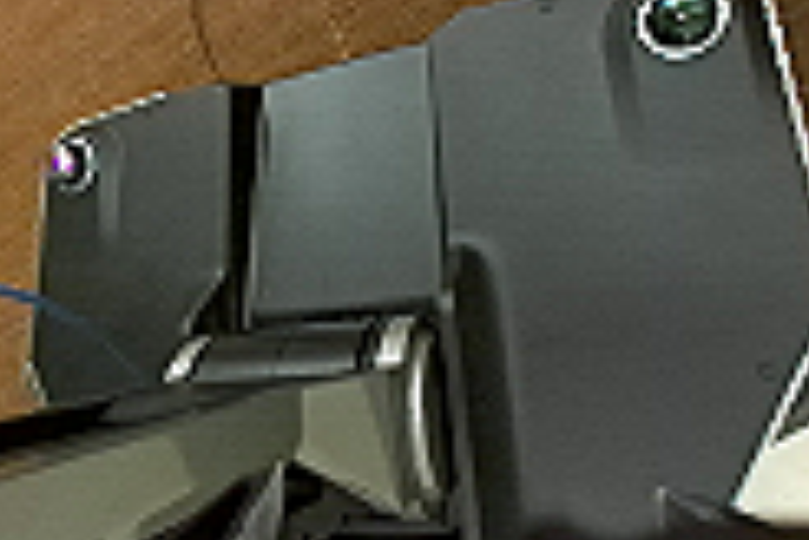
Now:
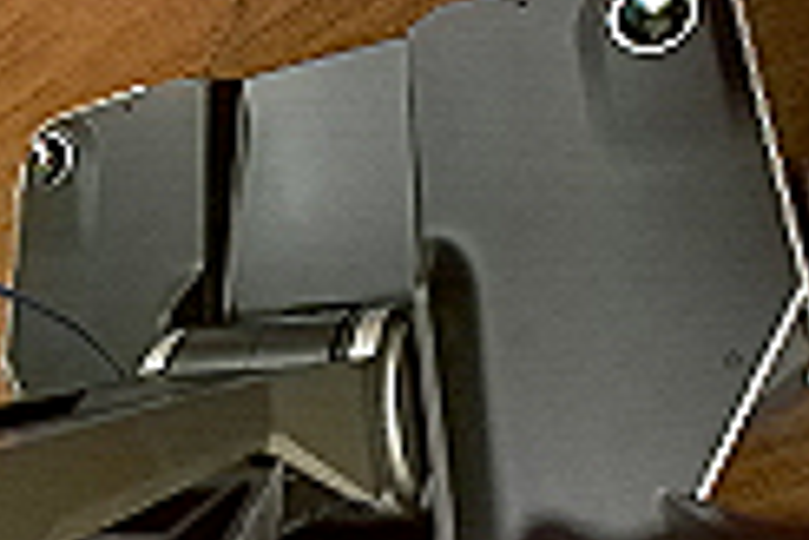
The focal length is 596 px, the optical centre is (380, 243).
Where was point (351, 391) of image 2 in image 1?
[378, 400]
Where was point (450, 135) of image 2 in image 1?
[474, 141]
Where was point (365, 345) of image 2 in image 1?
[391, 353]
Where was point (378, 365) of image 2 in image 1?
[404, 374]
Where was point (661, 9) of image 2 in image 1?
[689, 16]
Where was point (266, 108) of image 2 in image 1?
[285, 115]
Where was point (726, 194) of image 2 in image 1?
[757, 201]
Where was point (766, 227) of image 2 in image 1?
[799, 234]
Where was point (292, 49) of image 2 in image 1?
[309, 53]
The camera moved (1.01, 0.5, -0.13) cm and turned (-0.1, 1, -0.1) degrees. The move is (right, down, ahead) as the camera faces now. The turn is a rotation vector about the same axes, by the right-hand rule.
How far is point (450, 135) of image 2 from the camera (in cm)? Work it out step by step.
In image 1: (474, 141)
Lens distortion: small
Corrected for the turn = (474, 141) rotated by (0.1, -1, 0.1) degrees = (464, 140)
Disparity in x = 464 - 450 = 14 px
Pixels from centre = 464 - 380 = 84 px
Depth = (focal length * move right - pixels from centre * move ahead) / disparity = (596 * 1.01 - 84 * (-0.13)) / 14 = (601.96 - (-10.92)) / 14 = 612.88 / 14 = 43.8 cm
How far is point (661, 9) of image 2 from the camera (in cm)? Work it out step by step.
In image 1: (689, 16)
Lens distortion: small
Corrected for the turn = (689, 16) rotated by (0.1, -1, 0.1) degrees = (677, 17)
Disparity in x = 677 - 661 = 16 px
Pixels from centre = 677 - 380 = 297 px
Depth = (focal length * move right - pixels from centre * move ahead) / disparity = (596 * 1.01 - 297 * (-0.13)) / 16 = (601.96 - (-38.61)) / 16 = 640.57 / 16 = 40.0 cm
